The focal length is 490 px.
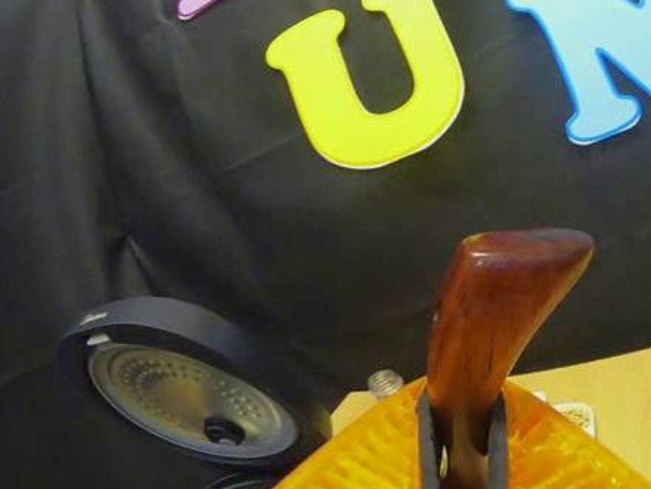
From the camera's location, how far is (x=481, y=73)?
0.660 metres

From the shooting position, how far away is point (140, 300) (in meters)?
0.367

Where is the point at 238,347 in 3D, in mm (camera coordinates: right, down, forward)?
(-71, 92, 363)

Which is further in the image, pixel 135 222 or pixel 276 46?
pixel 135 222

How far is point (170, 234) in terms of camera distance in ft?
3.445

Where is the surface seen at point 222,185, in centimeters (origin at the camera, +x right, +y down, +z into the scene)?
(-21.3, -12.7, 94.5)

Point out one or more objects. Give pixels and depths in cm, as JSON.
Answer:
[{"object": "wooden spoon", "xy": [483, 334], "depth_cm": 9.8}]

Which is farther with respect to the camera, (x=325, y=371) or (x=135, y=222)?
(x=135, y=222)

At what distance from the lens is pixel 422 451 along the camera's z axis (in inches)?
4.01

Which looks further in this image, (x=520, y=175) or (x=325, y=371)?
(x=325, y=371)

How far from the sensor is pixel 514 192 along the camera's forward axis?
69.0cm

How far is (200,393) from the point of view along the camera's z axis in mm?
411

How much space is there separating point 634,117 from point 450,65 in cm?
29.9

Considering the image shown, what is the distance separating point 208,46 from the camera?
0.893 meters

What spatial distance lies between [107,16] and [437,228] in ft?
3.507

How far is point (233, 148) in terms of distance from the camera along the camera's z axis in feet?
2.986

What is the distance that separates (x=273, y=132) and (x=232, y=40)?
239mm

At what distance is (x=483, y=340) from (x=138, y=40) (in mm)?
1175
